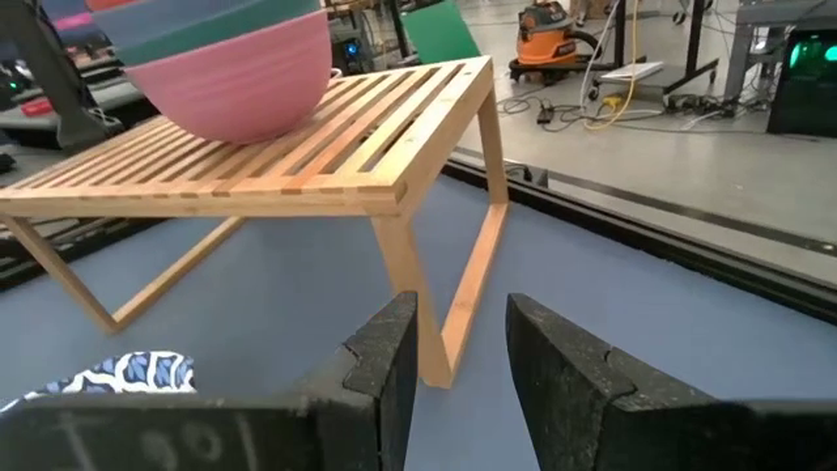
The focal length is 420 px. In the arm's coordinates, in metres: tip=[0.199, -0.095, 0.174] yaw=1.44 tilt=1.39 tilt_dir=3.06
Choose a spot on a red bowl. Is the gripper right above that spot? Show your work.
Red bowl: at (237, 89)
Where the gripper would land: below the image
Gap right in the image: about -0.127 m
Gap up in the image: about 0.200 m
Image right, in the arm's axes = (cos(yaw), sin(yaw)) = (cos(1.44), sin(1.44)) = (0.130, 0.991)
Image up, in the arm's axes = (-sin(yaw), cos(yaw)) = (-0.991, 0.130)
Move = gap right * image right + gap up * image up = -0.127 * (0.130, 0.991) + 0.200 * (-0.991, 0.130) = (-0.215, -0.100) m
New position = tip + move = (0.199, -0.095) + (-0.215, -0.100) = (-0.016, -0.195) m
Length of the move = sqrt((-0.215)^2 + (-0.100)^2) = 0.237 m
Lined up (within 0.02 m)? 0.237 >= 0.02, so no
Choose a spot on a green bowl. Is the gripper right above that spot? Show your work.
Green bowl: at (132, 56)
Where the gripper would land: below the image
Gap right in the image: about -0.186 m
Gap up in the image: about 0.203 m
Image right, in the arm's axes = (cos(yaw), sin(yaw)) = (cos(1.44), sin(1.44)) = (0.130, 0.991)
Image up, in the arm's axes = (-sin(yaw), cos(yaw)) = (-0.991, 0.130)
Move = gap right * image right + gap up * image up = -0.186 * (0.130, 0.991) + 0.203 * (-0.991, 0.130) = (-0.225, -0.158) m
New position = tip + move = (0.199, -0.095) + (-0.225, -0.158) = (-0.026, -0.253) m
Length of the move = sqrt((-0.225)^2 + (-0.158)^2) = 0.275 m
Lined up (within 0.02 m)? 0.275 >= 0.02, so no
